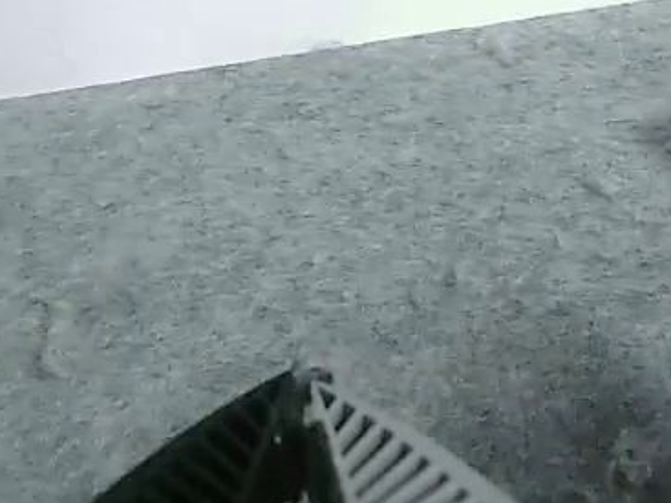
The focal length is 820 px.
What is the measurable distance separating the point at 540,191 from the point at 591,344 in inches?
3.40

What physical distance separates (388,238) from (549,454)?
0.370 feet

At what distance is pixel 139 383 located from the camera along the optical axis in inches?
10.79

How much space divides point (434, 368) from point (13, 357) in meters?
0.15

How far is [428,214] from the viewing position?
1.079 feet

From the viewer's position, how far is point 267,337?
284 millimetres

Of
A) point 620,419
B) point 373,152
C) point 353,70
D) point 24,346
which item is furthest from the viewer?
point 353,70

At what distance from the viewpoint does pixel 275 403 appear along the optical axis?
125mm

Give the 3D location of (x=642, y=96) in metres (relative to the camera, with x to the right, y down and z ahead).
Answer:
(0.141, -0.071, 0.380)

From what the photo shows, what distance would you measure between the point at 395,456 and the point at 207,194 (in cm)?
25.9

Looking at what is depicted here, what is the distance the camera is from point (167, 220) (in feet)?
1.14

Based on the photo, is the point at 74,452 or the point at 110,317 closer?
the point at 74,452

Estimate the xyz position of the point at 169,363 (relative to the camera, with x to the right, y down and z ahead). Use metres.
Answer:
(-0.057, 0.038, 0.280)

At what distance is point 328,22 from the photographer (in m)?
0.45

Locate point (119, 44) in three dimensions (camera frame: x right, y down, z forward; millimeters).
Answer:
(-114, -109, 440)

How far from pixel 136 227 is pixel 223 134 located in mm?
73

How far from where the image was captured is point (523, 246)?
307 mm

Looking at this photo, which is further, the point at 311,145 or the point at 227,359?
the point at 311,145

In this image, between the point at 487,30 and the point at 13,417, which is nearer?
the point at 13,417

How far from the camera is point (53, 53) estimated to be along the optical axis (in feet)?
1.44

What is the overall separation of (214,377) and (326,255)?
6.9 cm

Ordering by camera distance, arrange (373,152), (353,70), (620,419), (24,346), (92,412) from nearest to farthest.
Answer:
(620,419), (92,412), (24,346), (373,152), (353,70)

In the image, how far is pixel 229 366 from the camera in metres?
0.28
